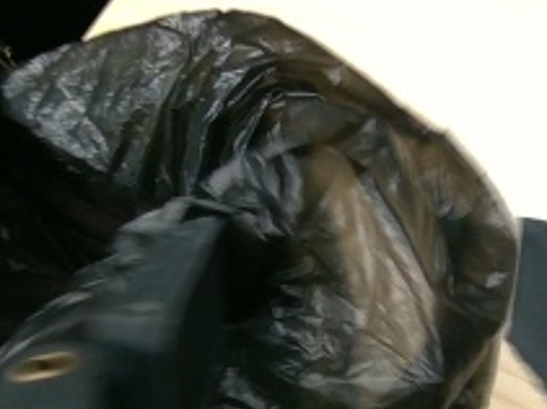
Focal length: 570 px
Find the bag and give the pixel.
Answer:
column 289, row 208
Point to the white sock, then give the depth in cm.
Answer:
The camera can't see the white sock from here.
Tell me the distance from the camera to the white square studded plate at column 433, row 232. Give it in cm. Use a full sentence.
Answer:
I'd need a view that shows the white square studded plate, and this one doesn't.
Length of the straight line joining point column 387, row 169 and point column 133, row 384 (cm)? Tell me briefly.
Answer:
Roughly 7.7 cm.
What's the spatial distance between point column 268, row 179 and point column 263, row 115 (cm)? Tell me briefly.
Answer:
Roughly 1.9 cm.
